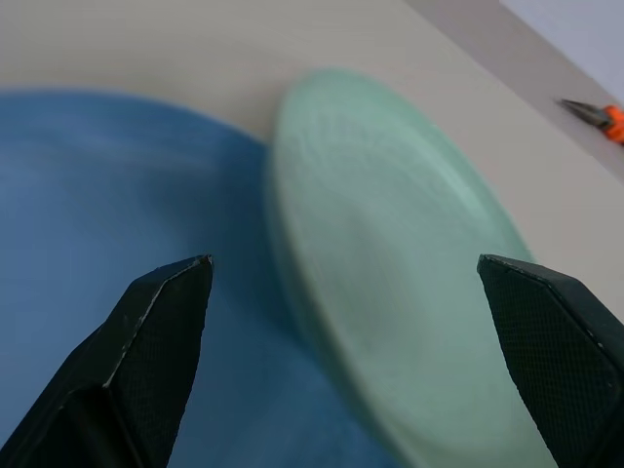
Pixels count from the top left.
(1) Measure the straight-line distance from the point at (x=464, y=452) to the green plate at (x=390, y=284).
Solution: 7.1 centimeters
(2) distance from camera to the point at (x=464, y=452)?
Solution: 14.7 centimeters
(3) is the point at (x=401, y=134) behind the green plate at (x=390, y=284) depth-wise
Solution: yep
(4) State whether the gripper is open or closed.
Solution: The gripper is open.
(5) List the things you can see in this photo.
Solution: A pale green plate-like object, a large blue round object, a tool with orange handles and two dark gripper fingers are in view on a light surface.
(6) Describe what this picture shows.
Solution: A wrist-camera view shows two dark gripper fingers over a pale green plate-like object leaning across a blue round one on a light surface, with an orange-handled tool in the top right.
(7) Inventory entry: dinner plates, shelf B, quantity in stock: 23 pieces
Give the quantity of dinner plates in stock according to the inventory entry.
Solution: The entry lists 23 pieces in stock.
